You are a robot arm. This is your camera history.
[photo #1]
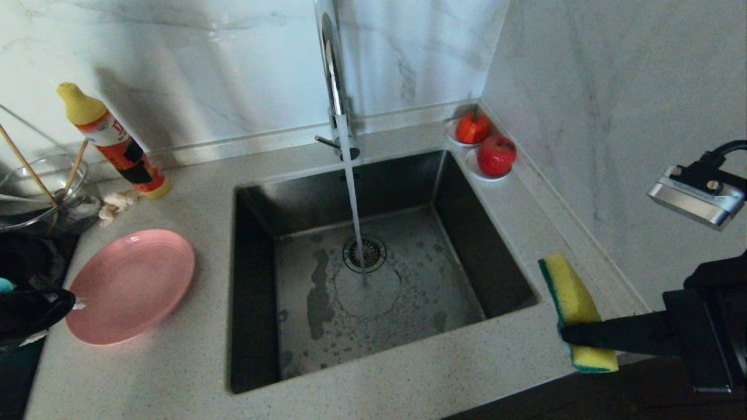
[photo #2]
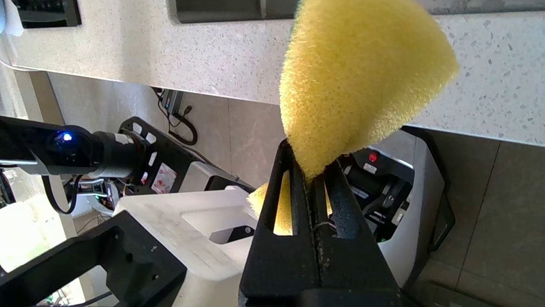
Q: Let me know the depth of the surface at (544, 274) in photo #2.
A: 0.964m
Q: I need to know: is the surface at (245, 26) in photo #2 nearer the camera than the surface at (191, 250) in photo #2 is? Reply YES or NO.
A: NO
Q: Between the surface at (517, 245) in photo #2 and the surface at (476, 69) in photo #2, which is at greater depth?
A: the surface at (517, 245) in photo #2
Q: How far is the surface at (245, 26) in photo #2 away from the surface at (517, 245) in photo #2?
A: 1.167m
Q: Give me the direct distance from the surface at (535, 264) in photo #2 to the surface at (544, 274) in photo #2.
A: 0.037m
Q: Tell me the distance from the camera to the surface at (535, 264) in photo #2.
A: 0.974m
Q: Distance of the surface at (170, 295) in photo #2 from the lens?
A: 0.234m
